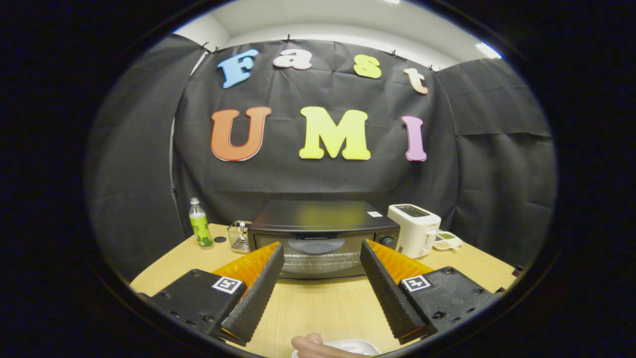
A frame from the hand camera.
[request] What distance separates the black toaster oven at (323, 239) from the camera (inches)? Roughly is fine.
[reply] 12in.
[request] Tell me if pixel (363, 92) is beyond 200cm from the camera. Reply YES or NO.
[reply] NO
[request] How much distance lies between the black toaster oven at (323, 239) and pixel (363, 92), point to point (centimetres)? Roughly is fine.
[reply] Just about 89cm.
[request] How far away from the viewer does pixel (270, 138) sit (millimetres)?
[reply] Close to 684mm.
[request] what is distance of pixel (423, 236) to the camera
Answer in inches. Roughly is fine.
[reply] It's roughly 15in from the lens.
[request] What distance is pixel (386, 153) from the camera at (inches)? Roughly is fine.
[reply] It's roughly 30in from the lens.
